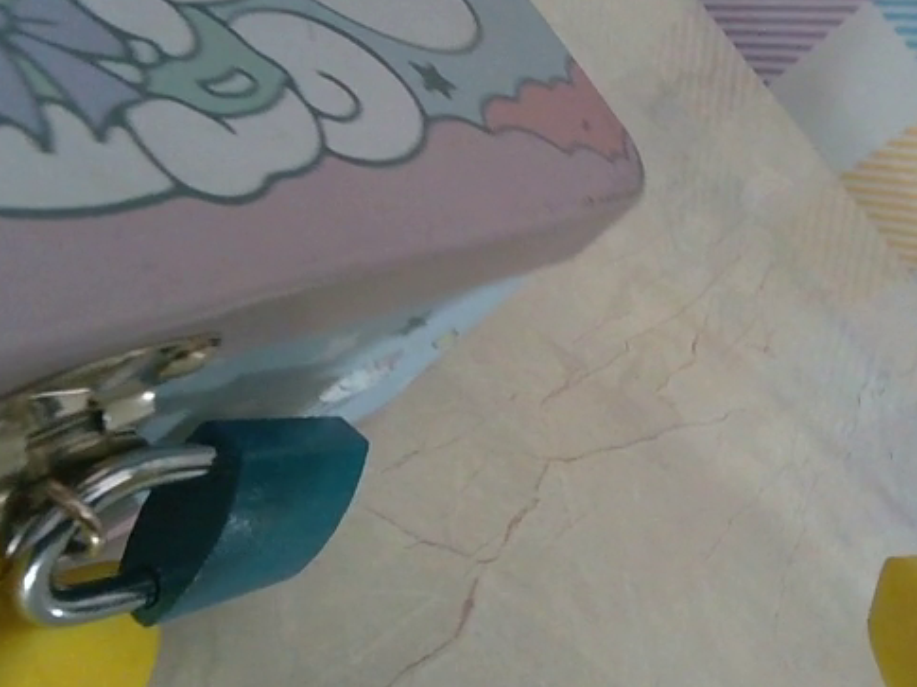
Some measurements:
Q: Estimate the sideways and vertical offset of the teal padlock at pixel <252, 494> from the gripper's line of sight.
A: 1.1 in left and 0.7 in up should do it.
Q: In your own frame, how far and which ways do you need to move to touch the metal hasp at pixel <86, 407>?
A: Should be 1.4 in left, 1.5 in up and 0.6 in back.
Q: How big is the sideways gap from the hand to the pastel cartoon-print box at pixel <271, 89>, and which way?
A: Probably 0.9 in left.
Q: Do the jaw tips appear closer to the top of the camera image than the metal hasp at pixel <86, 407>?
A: No.
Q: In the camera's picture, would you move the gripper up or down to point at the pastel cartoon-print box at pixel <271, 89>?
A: Up, toward the pastel cartoon-print box at pixel <271, 89>.
